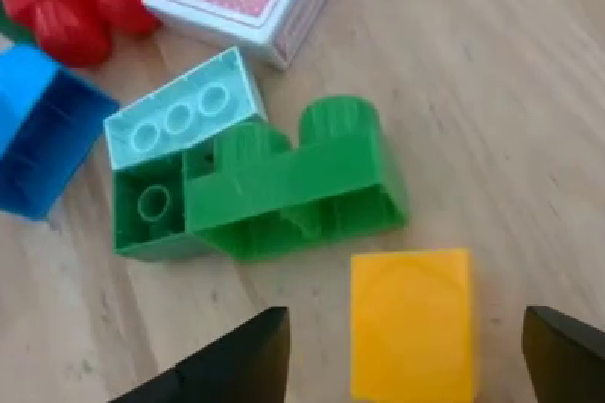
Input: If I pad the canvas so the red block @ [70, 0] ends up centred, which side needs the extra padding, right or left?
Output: left
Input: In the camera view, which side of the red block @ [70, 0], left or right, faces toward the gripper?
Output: right
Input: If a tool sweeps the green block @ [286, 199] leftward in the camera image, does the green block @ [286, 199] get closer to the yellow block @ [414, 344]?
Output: no
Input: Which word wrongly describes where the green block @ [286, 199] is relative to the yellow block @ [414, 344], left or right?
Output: right
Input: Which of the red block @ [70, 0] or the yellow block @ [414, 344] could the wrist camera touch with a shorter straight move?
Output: the yellow block
